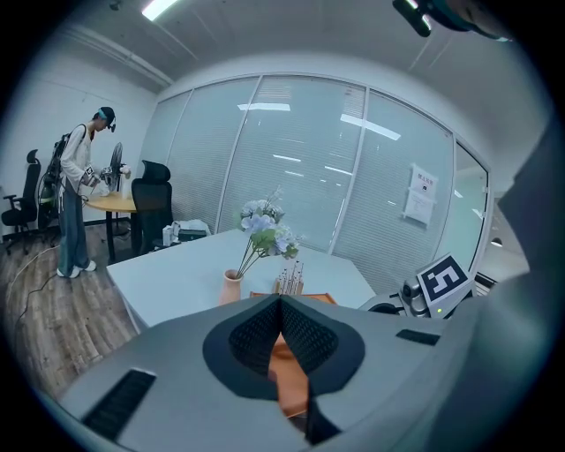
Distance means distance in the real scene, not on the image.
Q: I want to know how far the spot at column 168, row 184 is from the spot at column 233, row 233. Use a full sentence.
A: The vector from the spot at column 168, row 184 to the spot at column 233, row 233 has a length of 86.5cm.
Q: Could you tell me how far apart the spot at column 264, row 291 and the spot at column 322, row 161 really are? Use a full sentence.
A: The distance separating the spot at column 264, row 291 and the spot at column 322, row 161 is roughly 105.1cm.
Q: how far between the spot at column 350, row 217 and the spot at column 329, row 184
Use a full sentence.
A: The actual distance between the spot at column 350, row 217 and the spot at column 329, row 184 is close to 32.1cm.
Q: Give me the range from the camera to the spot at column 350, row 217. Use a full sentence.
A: From the lens, the spot at column 350, row 217 is about 104.1cm away.
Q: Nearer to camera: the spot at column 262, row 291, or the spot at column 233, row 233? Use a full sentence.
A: Measured from the camera, the closer of the spot at column 262, row 291 and the spot at column 233, row 233 is the spot at column 262, row 291.
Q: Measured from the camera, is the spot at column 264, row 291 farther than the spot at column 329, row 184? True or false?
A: false
